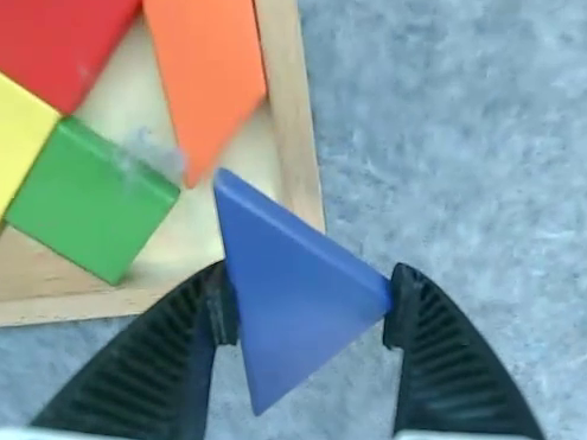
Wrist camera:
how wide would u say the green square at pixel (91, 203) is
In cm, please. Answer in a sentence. The real-world width of the green square at pixel (91, 203) is close to 3.5 cm.
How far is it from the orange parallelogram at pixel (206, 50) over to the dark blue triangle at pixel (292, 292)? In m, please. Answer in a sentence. distance from the orange parallelogram at pixel (206, 50) to the dark blue triangle at pixel (292, 292) is roughly 0.060 m
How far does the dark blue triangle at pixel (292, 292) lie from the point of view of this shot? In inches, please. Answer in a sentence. In this image, the depth of the dark blue triangle at pixel (292, 292) is roughly 4.4 in.
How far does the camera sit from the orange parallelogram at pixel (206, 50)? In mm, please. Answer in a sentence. The orange parallelogram at pixel (206, 50) is at a depth of 128 mm.
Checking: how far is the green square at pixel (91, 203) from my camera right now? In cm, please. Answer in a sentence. The green square at pixel (91, 203) has a depth from the camera of 14.4 cm.
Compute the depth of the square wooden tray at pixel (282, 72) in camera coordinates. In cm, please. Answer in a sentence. In camera coordinates, the square wooden tray at pixel (282, 72) has a depth of 13.1 cm.
